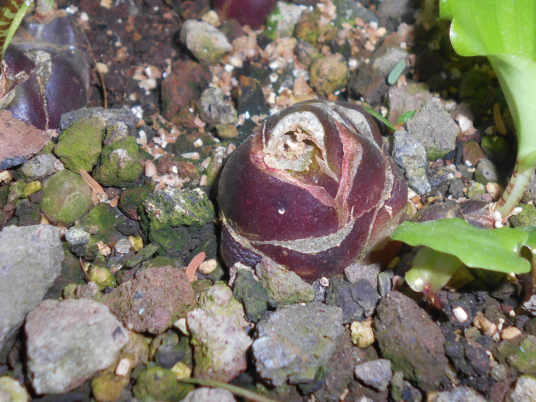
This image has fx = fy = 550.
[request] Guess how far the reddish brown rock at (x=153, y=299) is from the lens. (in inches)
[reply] 3.4
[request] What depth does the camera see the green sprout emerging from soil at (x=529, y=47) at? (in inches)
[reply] 3.6
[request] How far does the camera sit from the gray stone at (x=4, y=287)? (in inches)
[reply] 3.3
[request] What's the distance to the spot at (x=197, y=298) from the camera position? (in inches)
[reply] 3.6
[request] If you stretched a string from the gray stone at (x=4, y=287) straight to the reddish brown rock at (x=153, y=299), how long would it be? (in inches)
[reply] 0.9
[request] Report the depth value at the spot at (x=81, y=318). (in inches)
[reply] 3.2
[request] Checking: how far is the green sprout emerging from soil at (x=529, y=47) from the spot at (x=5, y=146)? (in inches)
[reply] 3.6
